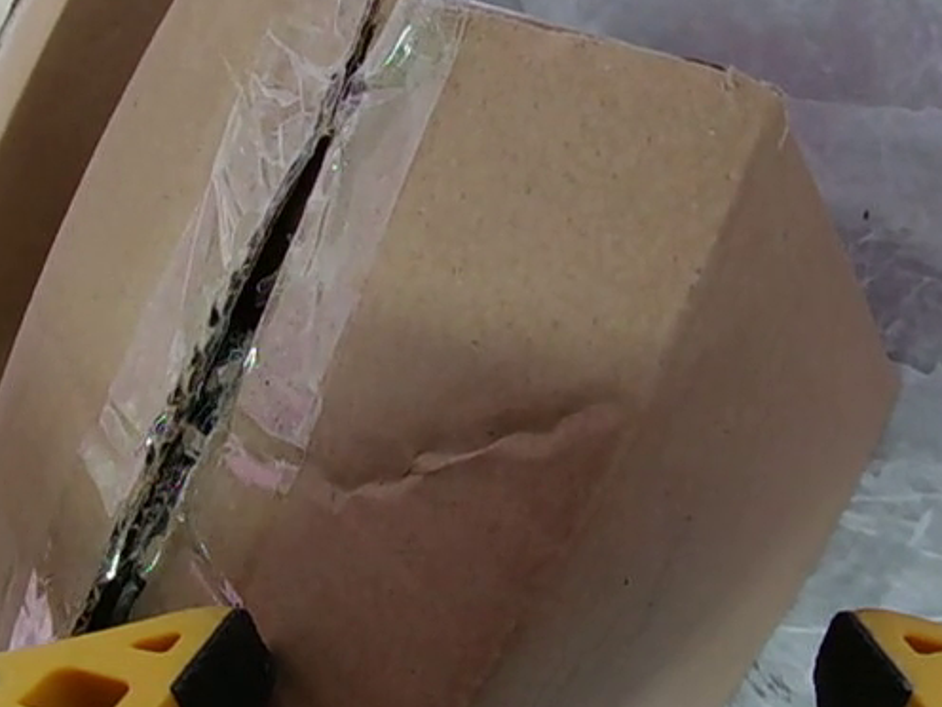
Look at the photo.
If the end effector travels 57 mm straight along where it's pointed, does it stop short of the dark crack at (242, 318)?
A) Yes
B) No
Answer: B
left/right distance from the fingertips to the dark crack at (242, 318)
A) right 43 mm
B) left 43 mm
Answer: B
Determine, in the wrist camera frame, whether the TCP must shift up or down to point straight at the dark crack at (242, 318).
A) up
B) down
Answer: A
